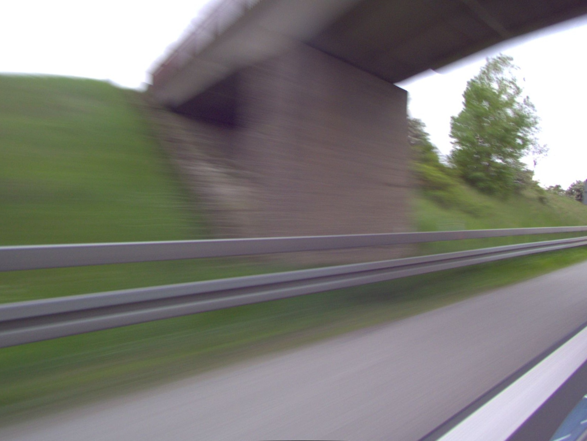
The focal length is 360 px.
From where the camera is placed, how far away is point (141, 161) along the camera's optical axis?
1000 cm

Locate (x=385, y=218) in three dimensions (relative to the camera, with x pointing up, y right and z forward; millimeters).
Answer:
(55, 2657, 10445)

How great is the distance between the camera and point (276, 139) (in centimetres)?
790

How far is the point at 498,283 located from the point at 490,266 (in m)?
1.69

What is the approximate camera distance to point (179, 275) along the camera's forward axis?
636 cm

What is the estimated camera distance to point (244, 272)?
6.96m

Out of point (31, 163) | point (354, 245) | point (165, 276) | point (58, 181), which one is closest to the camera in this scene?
point (354, 245)

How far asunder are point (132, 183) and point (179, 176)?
236 centimetres

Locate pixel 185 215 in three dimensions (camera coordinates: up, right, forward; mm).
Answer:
(114, -2415, 8206)

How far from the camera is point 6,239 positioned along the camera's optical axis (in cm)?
606

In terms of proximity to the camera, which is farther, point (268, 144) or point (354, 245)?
point (268, 144)

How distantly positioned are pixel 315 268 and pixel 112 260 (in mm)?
5212

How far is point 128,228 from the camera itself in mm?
6946

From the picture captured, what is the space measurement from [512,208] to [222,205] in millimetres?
21034

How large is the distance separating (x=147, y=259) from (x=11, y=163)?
6.40 m

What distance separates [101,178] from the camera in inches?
333

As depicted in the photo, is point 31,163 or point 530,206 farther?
point 530,206

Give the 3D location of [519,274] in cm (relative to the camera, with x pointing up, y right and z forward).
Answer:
(-132, 577, 914)

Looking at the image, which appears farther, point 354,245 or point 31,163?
point 31,163

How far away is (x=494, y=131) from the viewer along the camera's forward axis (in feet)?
81.8

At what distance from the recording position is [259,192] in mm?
8358

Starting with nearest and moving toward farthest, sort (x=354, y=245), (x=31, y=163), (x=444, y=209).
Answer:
(x=354, y=245) < (x=31, y=163) < (x=444, y=209)

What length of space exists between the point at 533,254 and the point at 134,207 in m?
12.3
